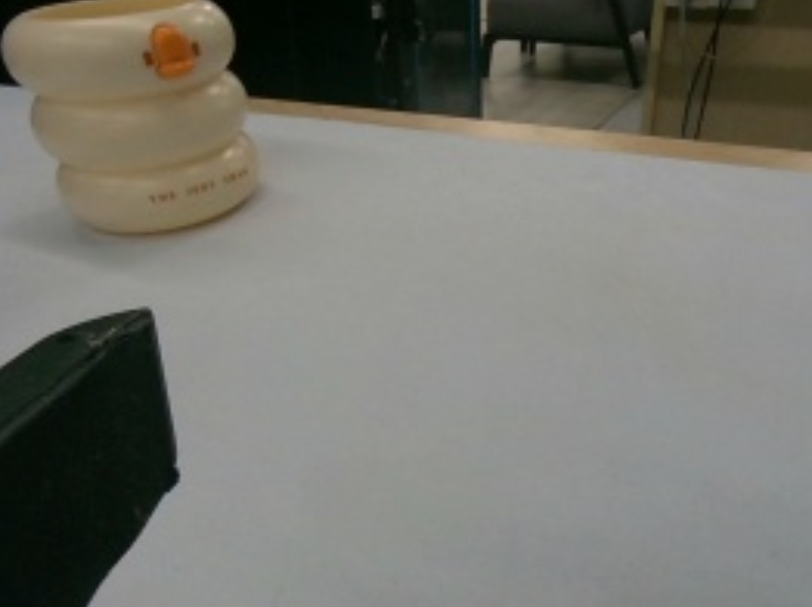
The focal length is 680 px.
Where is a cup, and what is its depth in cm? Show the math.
Position in the image: (134, 113)
Edge pixels: (36, 132), (243, 91)
Size in pixels = √((243 - 36)² + (132 - 91)²) = 211 px
Physical size ≈ 9.7 cm
Depth = focal length · physical size / size in pixels = 680 · 9.7 / 211 = 31.3 cm
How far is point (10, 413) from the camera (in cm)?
6.2
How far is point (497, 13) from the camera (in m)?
3.146
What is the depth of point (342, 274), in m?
0.296
